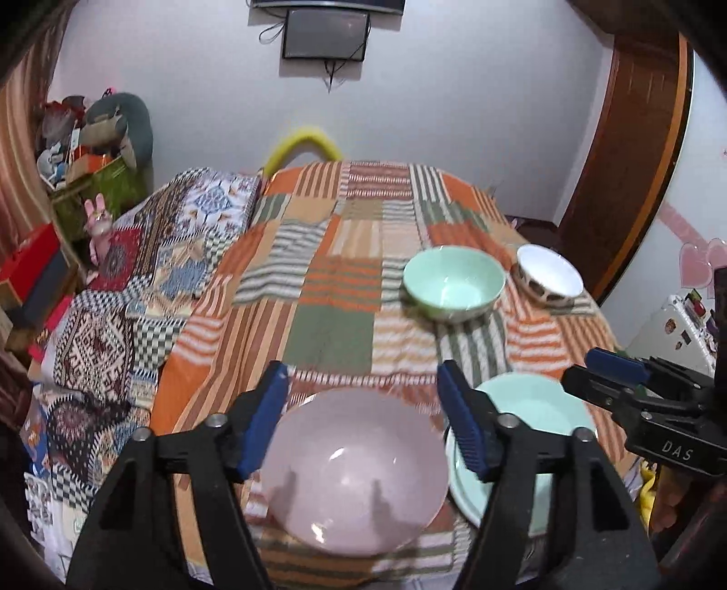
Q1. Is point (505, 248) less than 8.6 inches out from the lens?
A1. No.

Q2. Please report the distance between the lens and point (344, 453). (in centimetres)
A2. 22.5 centimetres.

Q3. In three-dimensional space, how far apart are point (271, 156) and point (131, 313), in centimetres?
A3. 119.6 centimetres.

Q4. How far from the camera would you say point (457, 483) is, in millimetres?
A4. 208 millimetres.

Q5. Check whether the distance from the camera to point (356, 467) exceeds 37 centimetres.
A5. No.

